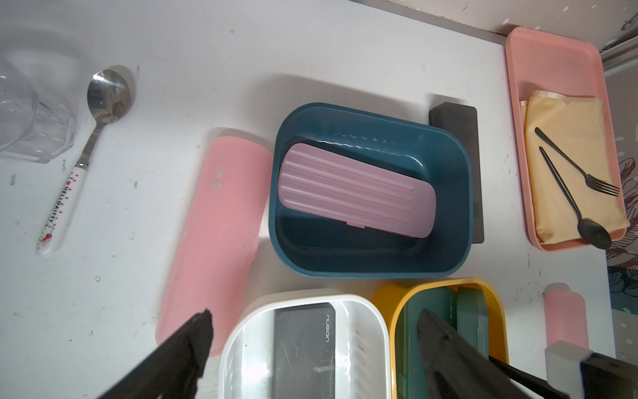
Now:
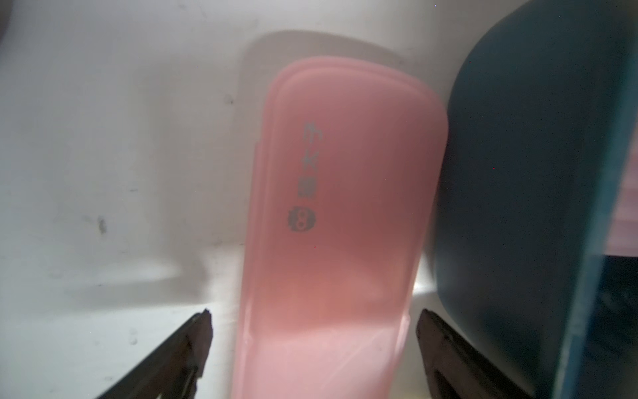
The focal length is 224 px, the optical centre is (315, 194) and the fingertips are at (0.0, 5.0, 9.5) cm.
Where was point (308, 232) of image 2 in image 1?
[217, 192]
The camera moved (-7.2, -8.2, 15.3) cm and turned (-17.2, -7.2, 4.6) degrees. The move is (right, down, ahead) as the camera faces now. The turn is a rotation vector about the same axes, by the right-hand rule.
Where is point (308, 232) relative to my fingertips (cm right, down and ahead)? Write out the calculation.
In image 1: (217, 192)
Lens distortion: small
With the camera's turn undone = (217, 192) rotated by (17.2, 7.2, -4.6) degrees = (243, 131)
Disparity in y = 131 − 232 = -101 px
Pixels from centre = 131 − 194 = -63 px
Depth = (focal length × move down − pixels from centre × move ahead) / disparity = (224 × (-8.2) − (-63) × 15.3) / (-101) = (-1836.8 − (-963.9)) / (-101) = -872.9 / (-101) = 8.6 cm
Right of the camera ≈ -0.2 cm
Down from the camera ≈ 1.3 cm
From the fingertips = (right, down, depth) − fingertips = (-0.2, 1.3, 8.6) − (0.0, 5.0, 9.5) = (-0.2, -3.7, -0.9) cm
Between the fingers? no
